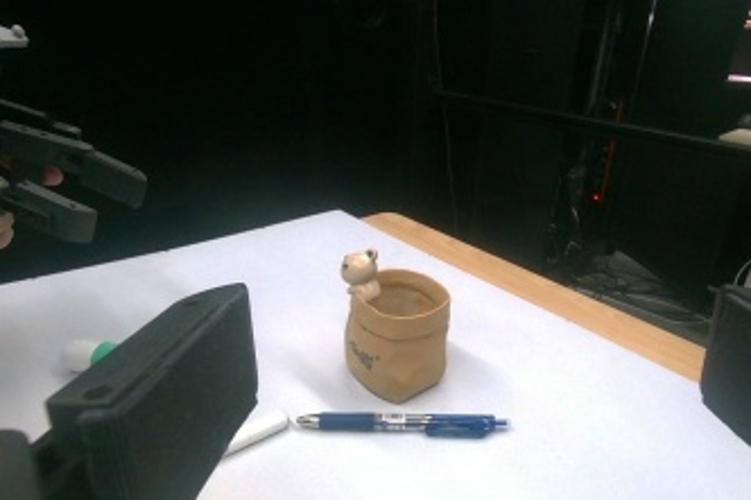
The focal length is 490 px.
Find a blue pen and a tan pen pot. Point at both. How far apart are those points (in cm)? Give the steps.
Blue pen: at (442, 424), depth: about 34.6 cm
Tan pen pot: at (396, 324), depth: about 33.9 cm
Gap across the image: about 7.7 cm
Depth gap = 34.6 - 33.9 = 0.7 cm
Total distance = sqrt(gap across the image^2 + depth gap^2) = sqrt(7.7^2 + 0.7^2) = 7.7 cm
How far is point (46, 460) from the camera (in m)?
0.056
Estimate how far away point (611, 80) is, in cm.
203.1
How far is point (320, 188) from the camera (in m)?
1.442
